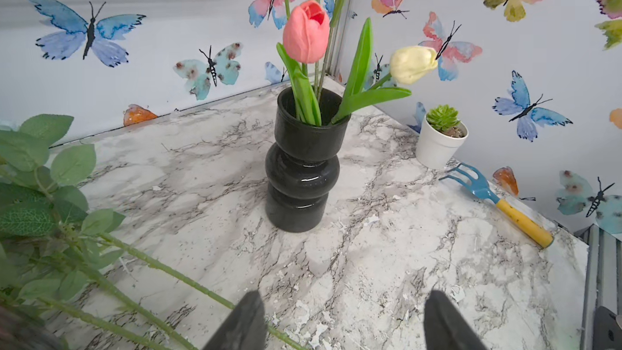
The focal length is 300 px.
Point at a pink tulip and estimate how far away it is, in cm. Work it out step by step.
Pixel: (307, 31)
Edges: (284, 28), (328, 34)
Apparent size = sqrt((328 - 284)**2 + (34 - 28)**2) = 44 px
Real size ~ 3.2 cm
Distance = focal length * real size / apparent size = 300 * 3.2 / 44 = 21.8 cm
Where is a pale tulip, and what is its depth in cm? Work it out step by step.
Pixel: (412, 64)
Edges: (389, 68), (437, 62)
Apparent size = sqrt((437 - 389)**2 + (68 - 62)**2) = 48 px
Real size ~ 4.2 cm
Distance = focal length * real size / apparent size = 300 * 4.2 / 48 = 26.2 cm
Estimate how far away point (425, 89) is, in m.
0.757
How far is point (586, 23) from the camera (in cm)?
52.5
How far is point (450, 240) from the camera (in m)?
0.491
